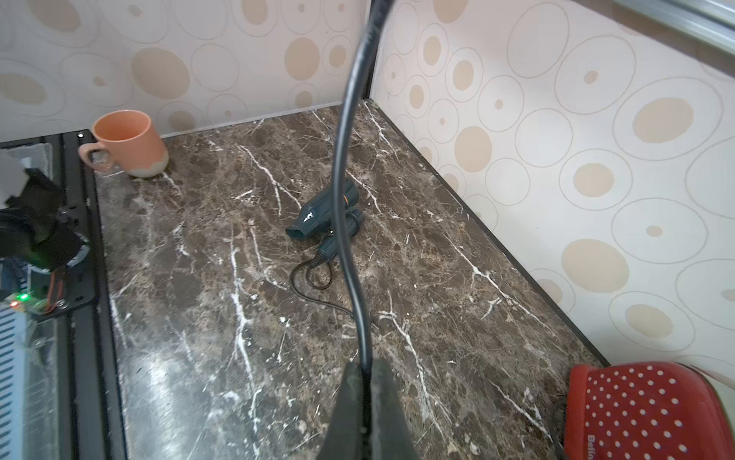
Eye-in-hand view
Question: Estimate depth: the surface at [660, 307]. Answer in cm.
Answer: Looks like 43.2 centimetres.

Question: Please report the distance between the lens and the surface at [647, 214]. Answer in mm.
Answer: It's roughly 408 millimetres from the lens.

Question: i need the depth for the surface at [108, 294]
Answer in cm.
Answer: Depth: 40.8 centimetres.

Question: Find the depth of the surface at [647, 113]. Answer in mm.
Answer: 373 millimetres, roughly.

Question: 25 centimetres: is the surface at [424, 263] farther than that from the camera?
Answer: yes

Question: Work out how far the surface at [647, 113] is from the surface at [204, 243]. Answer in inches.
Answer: roughly 29.3 inches

